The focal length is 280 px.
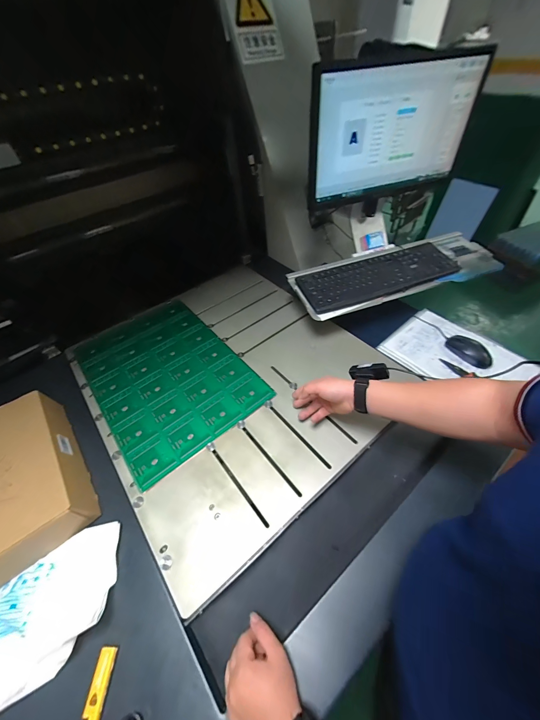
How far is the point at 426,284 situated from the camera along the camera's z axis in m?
0.753

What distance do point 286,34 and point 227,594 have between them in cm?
145.1

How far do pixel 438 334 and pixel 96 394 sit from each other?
0.900 m

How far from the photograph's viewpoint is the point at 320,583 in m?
0.452

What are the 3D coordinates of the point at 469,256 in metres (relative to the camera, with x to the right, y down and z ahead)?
(0.580, -0.300, 0.819)

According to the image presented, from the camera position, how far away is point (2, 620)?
1.366 feet

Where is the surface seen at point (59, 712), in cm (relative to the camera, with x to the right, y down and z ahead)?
(-27.5, 46.2, 36.9)

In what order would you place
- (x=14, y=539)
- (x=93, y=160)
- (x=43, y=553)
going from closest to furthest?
(x=14, y=539)
(x=43, y=553)
(x=93, y=160)

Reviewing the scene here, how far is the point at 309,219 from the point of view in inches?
39.76

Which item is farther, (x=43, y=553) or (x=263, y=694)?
(x=43, y=553)

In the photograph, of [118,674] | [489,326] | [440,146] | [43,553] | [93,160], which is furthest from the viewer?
[489,326]

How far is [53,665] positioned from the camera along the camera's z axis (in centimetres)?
39.2

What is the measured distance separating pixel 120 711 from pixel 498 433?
62.1 centimetres

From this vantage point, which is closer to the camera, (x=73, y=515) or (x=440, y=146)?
(x=73, y=515)

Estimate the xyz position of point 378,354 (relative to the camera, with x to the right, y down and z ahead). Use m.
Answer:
(0.282, -0.014, 0.734)

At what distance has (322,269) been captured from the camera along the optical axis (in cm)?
79.2

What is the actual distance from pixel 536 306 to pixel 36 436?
109.61 inches

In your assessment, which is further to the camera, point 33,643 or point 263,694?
point 33,643

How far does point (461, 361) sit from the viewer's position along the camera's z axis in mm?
699

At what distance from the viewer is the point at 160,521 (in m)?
0.509

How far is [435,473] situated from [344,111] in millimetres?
770

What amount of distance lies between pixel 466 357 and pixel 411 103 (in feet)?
1.900

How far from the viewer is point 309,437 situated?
589mm
